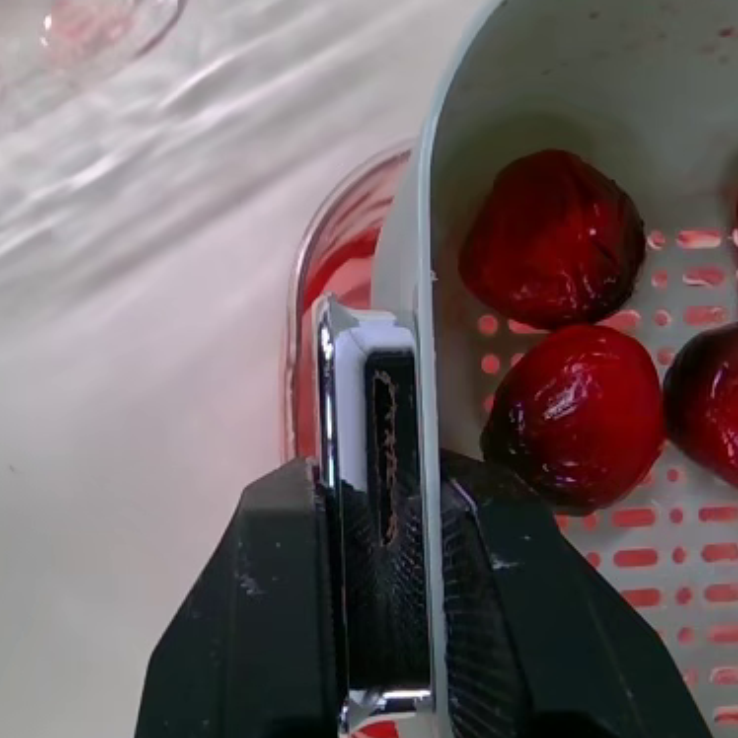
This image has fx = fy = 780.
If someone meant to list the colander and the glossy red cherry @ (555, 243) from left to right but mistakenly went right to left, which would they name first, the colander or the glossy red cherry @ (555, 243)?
the colander

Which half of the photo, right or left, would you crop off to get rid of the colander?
right

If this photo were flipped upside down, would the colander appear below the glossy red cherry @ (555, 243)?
yes

